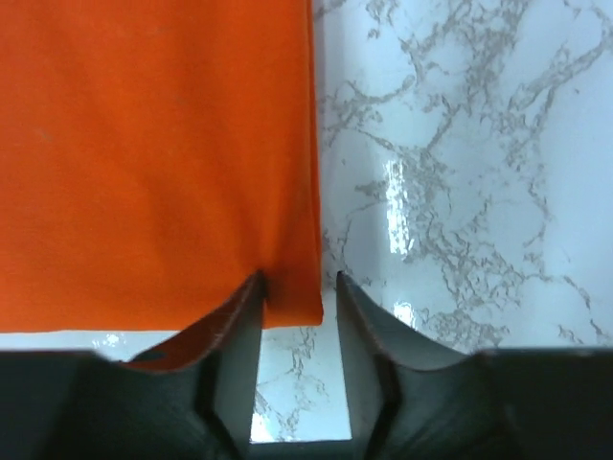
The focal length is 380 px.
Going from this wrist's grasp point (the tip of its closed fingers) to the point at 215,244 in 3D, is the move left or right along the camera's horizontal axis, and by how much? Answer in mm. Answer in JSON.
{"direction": "left", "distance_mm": 32}

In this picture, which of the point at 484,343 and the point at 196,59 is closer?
the point at 196,59

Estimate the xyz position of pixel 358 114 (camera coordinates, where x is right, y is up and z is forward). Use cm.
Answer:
(2.0, 4.3, 13.9)

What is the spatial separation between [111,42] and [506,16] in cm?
13.9

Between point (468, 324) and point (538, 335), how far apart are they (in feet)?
0.094

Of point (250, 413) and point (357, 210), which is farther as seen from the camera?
point (357, 210)

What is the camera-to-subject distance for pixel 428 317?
153 mm

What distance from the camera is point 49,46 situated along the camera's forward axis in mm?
133

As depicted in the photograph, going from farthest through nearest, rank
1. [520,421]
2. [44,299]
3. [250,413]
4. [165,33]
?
[44,299] > [165,33] > [250,413] > [520,421]

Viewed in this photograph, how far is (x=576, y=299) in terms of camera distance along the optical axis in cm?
14.7

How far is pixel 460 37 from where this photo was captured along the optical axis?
131mm

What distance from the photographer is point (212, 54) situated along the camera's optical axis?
131 millimetres

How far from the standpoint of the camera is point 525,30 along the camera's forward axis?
0.422 ft

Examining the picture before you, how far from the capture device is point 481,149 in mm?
138

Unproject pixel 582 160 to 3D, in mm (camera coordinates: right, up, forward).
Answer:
(102, 26, 136)

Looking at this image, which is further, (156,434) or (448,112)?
(448,112)

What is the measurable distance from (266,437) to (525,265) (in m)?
0.135

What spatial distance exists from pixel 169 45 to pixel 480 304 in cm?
15.3

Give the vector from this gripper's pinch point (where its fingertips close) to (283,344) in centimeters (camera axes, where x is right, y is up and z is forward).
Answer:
(-0.7, -2.8, 1.2)

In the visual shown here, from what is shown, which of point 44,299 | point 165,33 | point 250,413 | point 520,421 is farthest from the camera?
point 44,299

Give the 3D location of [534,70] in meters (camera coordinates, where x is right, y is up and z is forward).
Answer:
(0.082, 0.057, 0.131)

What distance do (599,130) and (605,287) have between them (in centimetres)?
6.0

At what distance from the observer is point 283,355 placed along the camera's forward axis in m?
0.162

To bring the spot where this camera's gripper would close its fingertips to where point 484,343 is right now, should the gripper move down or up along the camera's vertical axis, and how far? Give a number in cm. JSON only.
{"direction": "down", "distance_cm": 2.6}

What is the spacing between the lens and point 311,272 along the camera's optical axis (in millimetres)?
145

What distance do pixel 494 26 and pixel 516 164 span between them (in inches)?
1.93

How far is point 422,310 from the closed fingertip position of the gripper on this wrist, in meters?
0.052
